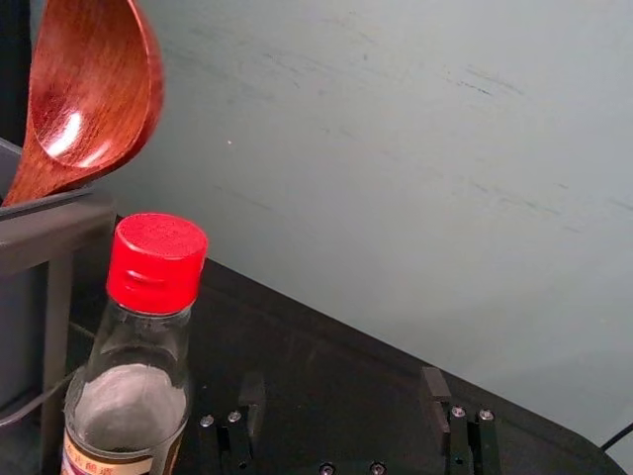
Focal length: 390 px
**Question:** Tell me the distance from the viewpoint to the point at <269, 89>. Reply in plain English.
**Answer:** Looking through the camera, the point at <269, 89> is about 63.9 cm away.

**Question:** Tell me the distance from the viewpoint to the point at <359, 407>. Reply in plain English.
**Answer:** Looking through the camera, the point at <359, 407> is about 32.4 cm away.

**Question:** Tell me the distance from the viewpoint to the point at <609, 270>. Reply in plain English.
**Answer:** Looking through the camera, the point at <609, 270> is about 59.8 cm away.

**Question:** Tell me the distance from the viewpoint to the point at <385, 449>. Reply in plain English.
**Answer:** Looking through the camera, the point at <385, 449> is about 29.9 cm away.

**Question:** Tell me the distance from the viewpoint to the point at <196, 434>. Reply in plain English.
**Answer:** Looking through the camera, the point at <196, 434> is about 25.7 cm away.

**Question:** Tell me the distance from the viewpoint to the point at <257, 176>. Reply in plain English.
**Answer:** Looking through the camera, the point at <257, 176> is about 69.9 cm away.

